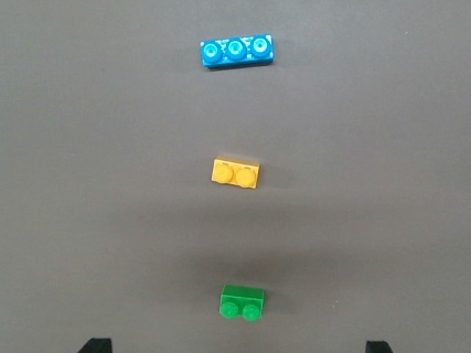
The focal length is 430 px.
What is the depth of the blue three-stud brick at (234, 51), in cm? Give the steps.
Real size: about 9.3 cm
Opposite edges: (201, 55), (272, 47)
Apparent size = sqrt((272 - 201)^2 + (55 - 47)^2) = 71 px
Depth = focal length * real size / apparent size = 430 * 9.3 / 71 = 56.3 cm
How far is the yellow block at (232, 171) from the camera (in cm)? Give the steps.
Real size: about 6.1 cm
Opposite edges: (213, 168), (257, 176)
Apparent size = sqrt((257 - 213)^2 + (176 - 168)^2) = 45 px
Depth = focal length * real size / apparent size = 430 * 6.1 / 45 = 58.3 cm
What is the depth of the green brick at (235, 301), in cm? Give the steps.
Real size: about 6.2 cm
Opposite edges: (221, 300), (263, 305)
Apparent size = sqrt((263 - 221)^2 + (305 - 300)^2) = 42 px
Depth = focal length * real size / apparent size = 430 * 6.2 / 42 = 63.5 cm
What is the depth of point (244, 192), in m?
0.636
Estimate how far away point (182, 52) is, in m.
0.594
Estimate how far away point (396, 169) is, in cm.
62.6
